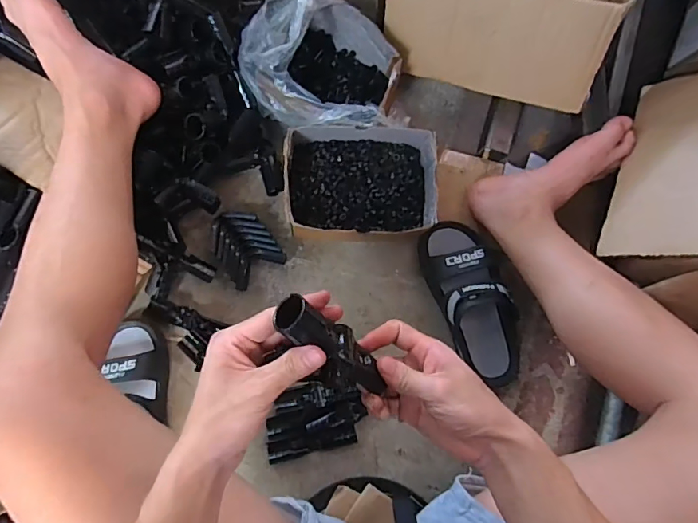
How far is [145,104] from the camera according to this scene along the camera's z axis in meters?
0.60

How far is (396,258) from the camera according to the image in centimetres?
72.6

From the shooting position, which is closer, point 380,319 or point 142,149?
point 142,149

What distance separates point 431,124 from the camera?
76.4cm

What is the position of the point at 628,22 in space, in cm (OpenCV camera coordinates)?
(48.4, -41.5, 82.1)

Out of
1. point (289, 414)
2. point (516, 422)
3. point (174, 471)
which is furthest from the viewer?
point (289, 414)

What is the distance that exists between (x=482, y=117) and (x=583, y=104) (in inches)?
6.02

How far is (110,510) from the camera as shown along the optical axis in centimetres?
42.0

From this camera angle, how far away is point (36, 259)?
0.46 metres

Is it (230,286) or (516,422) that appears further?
(230,286)

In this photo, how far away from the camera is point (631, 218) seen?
2.024ft

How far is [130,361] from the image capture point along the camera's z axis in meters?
0.62

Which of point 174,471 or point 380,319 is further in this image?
point 380,319

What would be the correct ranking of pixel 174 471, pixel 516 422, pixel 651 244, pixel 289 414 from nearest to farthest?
pixel 174 471 → pixel 516 422 → pixel 651 244 → pixel 289 414

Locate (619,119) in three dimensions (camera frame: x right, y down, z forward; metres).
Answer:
(0.376, -0.197, 0.659)

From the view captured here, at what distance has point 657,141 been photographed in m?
0.63

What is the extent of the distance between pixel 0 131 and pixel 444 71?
24.41 inches

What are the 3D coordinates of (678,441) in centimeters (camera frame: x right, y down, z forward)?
(30.4, 16.6, 44.2)

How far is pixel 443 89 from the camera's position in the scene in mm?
782

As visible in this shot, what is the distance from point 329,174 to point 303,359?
15.76 inches

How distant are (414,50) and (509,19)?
0.448 feet

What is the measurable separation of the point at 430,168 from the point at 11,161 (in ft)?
1.82

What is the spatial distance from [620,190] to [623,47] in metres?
0.33
